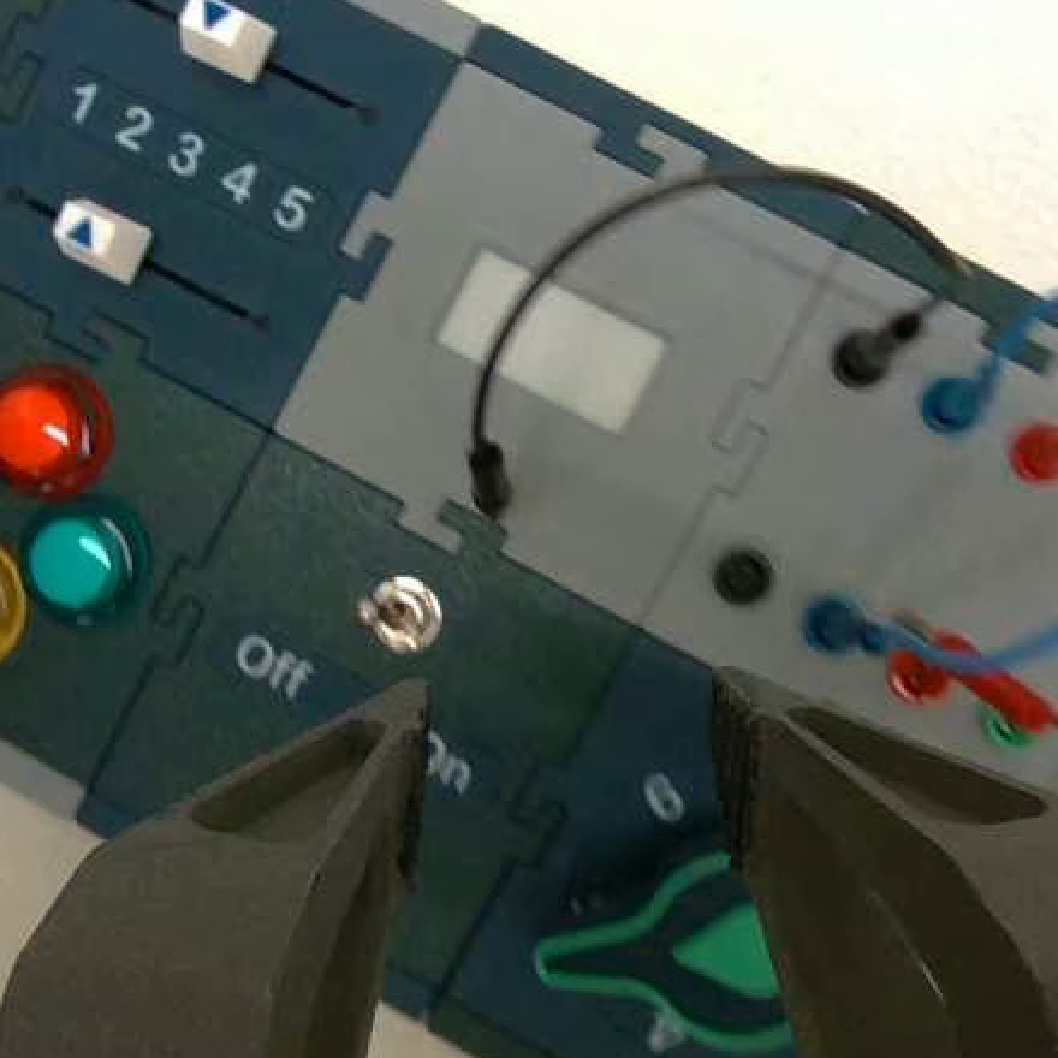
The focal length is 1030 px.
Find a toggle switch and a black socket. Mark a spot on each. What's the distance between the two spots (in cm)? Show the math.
Toggle switch: at (397, 616), depth ~ 24.4 cm
Black socket: at (869, 354), depth ~ 23.2 cm
Gap in the image plane ~ 12.4 cm
Depth gap = 24.4 - 23.2 = 1.2 cm
Distance = sqrt(gap in the image plane**2 + depth gap**2) = sqrt(12.4**2 + 1.2**2) = 12.5 cm
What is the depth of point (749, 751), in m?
0.123
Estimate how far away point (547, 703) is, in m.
0.242
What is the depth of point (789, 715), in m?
0.120
